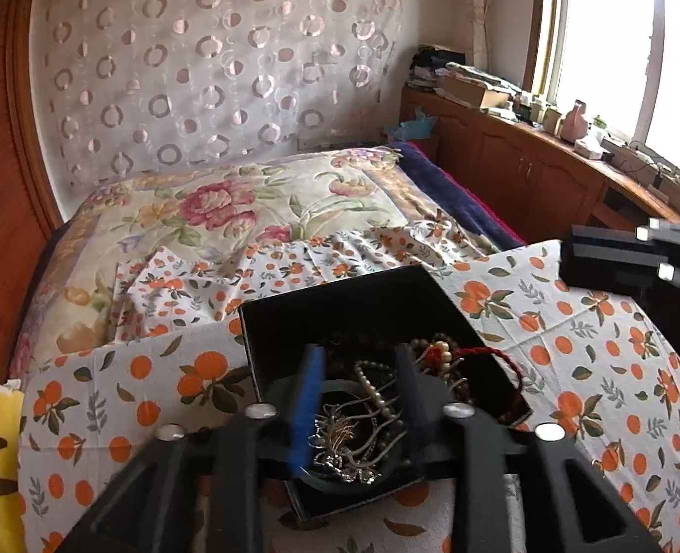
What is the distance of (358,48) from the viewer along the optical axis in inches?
60.99

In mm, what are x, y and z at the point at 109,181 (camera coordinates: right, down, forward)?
(-1493, -601, 1481)

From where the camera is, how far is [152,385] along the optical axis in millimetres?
189

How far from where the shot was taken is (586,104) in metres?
0.937

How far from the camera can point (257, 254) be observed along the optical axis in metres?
0.711

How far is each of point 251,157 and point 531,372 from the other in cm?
197.9

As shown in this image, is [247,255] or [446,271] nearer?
[446,271]

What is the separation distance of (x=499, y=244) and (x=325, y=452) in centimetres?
86.8

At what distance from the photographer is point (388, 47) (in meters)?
1.590

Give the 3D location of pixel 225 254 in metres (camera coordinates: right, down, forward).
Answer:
(-0.292, -0.055, 0.738)

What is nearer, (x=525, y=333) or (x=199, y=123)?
(x=525, y=333)

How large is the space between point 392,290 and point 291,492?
0.143 m

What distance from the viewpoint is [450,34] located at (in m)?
1.594

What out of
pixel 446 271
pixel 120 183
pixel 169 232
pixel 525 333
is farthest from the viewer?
pixel 120 183

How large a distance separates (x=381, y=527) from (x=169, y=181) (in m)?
1.280

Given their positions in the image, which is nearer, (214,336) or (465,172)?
(214,336)

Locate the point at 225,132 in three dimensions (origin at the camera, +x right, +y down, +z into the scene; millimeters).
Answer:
(-722, -889, 1658)

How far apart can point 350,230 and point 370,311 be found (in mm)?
626

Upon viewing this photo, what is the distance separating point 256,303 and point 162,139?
188.6 cm

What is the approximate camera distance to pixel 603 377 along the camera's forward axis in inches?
7.47

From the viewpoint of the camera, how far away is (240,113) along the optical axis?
1.618 meters

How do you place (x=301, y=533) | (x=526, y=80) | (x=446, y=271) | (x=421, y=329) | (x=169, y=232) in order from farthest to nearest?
(x=526, y=80), (x=169, y=232), (x=446, y=271), (x=421, y=329), (x=301, y=533)

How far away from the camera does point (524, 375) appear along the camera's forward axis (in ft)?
0.663
